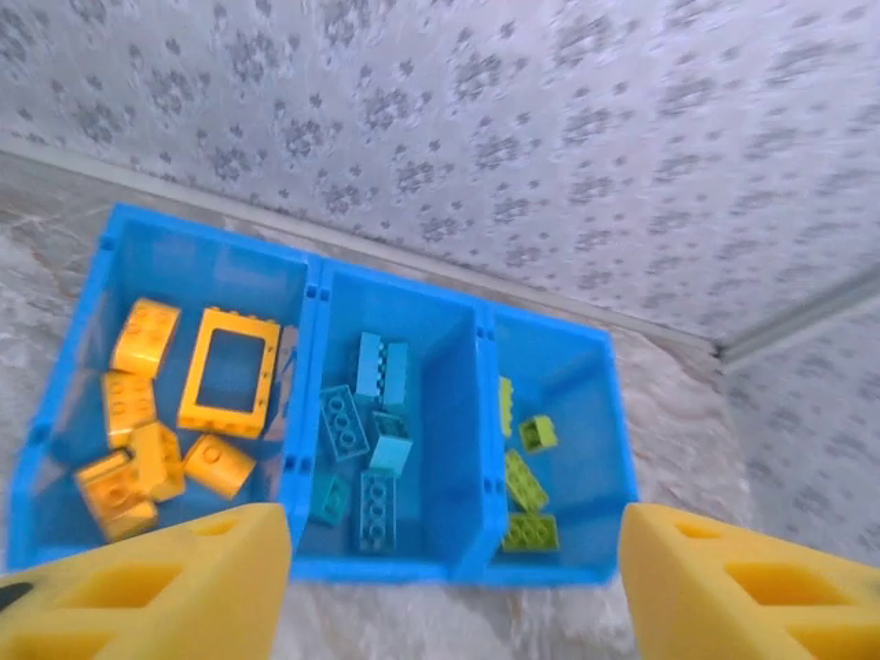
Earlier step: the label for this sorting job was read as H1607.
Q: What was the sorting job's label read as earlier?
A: The sorting job's label was read as H1607.
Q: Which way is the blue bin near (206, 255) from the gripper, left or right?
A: My answer: left.
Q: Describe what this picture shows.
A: Three joined blue bins hold toy building bricks sorted by colour, with yellow gripper fingers at the bottom corners and a floral-patterned wall behind.
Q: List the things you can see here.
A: Blue bins, orange-yellow, teal and green toy bricks, yellow gripper fingers, floral wall
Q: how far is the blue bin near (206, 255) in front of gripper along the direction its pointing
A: The blue bin near (206, 255) is 32.9 cm ahead.
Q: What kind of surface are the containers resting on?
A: A grey, marble-patterned surface
